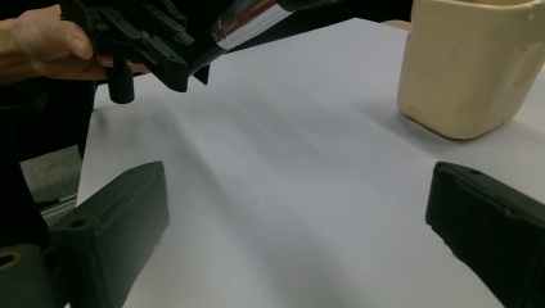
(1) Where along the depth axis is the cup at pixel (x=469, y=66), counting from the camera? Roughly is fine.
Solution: around 0.20 m
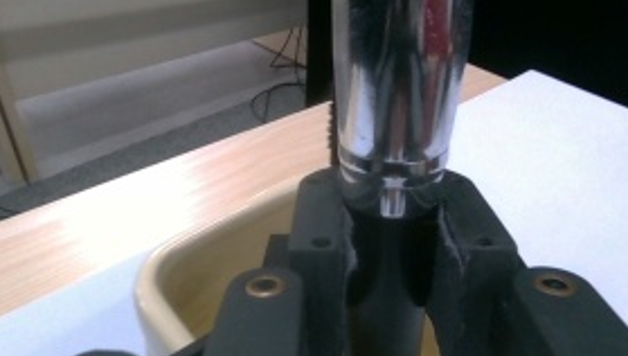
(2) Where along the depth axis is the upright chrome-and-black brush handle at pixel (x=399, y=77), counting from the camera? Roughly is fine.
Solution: around 0.07 m
